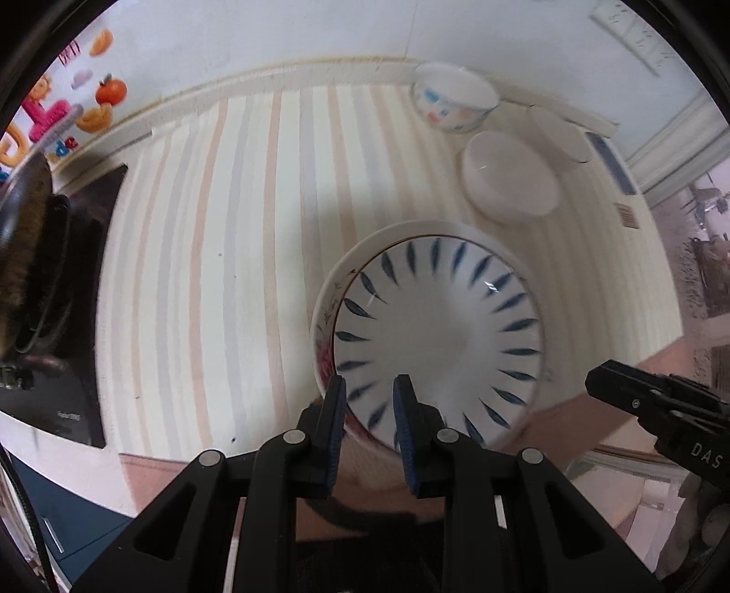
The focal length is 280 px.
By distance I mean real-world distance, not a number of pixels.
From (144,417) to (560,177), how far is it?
0.627 meters

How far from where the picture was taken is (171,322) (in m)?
0.233

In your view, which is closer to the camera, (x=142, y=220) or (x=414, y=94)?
(x=142, y=220)

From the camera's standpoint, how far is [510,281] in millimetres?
225

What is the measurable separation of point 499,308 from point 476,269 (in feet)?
0.136

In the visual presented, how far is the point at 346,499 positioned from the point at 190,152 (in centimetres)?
44.4

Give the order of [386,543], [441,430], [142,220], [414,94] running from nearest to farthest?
1. [441,430]
2. [386,543]
3. [142,220]
4. [414,94]

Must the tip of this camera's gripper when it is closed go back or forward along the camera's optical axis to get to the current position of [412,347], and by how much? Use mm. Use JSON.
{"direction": "forward", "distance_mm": 100}

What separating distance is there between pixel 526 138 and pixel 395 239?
32.6 centimetres

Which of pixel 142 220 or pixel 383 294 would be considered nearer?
pixel 383 294

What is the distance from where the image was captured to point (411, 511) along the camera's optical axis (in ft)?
0.703

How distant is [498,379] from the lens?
0.222 metres

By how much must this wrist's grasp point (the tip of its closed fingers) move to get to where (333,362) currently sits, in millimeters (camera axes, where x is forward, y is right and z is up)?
(64, -23, -2)

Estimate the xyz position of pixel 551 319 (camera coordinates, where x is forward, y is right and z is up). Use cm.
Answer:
(26.7, 20.9, -1.1)

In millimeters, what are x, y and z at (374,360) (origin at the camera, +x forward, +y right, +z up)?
(218, 6, -40)

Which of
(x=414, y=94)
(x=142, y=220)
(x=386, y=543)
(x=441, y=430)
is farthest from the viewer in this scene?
(x=414, y=94)

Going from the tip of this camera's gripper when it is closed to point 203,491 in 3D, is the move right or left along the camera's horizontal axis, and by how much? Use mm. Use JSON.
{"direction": "left", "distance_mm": 39}

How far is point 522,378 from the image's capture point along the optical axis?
0.213 meters

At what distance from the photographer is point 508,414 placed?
0.204m

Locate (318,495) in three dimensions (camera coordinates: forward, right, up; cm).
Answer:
(6.3, -1.3, -5.0)

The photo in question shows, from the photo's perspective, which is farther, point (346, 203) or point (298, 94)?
point (298, 94)

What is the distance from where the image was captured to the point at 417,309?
0.236 meters

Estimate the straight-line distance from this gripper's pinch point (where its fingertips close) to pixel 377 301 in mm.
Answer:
105

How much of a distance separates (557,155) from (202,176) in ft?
1.471

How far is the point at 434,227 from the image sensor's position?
0.761ft

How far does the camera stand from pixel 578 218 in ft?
0.998

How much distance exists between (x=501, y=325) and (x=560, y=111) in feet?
1.633
